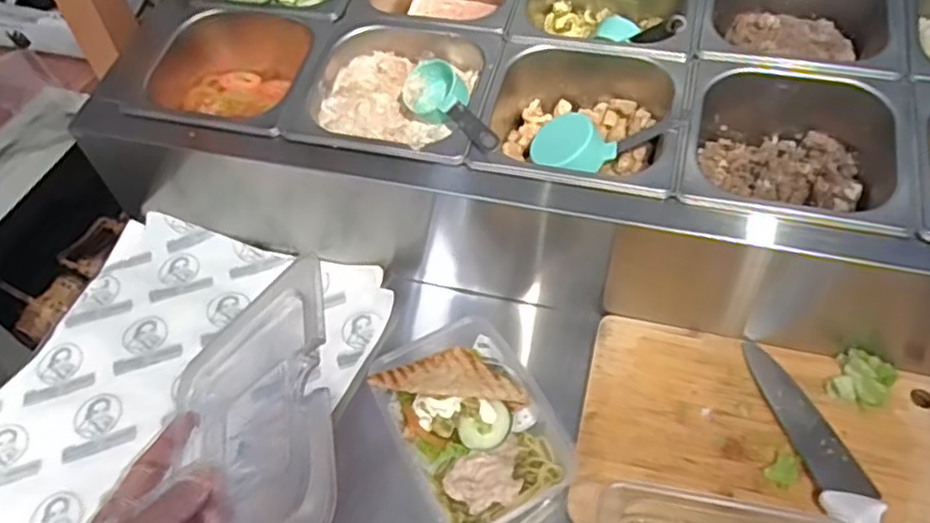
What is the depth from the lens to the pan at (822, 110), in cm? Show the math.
Opposite edges: (688, 130), (916, 164)
Physical size across the view ≈ 20.0 cm
Size in the image = √((916 - 688)² + (164 - 130)²) = 231 px
Focal length ≈ 660 px
Depth = focal length × physical size / size in the image = 660 × 20.0 / 231 = 57.1 cm
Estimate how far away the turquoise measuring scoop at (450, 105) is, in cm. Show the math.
Opposite edges: (402, 89), (498, 139)
Physical size across the view ≈ 10.0 cm
Size in the image = √((498 - 402)² + (139 - 89)²) = 108 px
Depth = focal length × physical size / size in the image = 660 × 10.0 / 108 = 61.1 cm
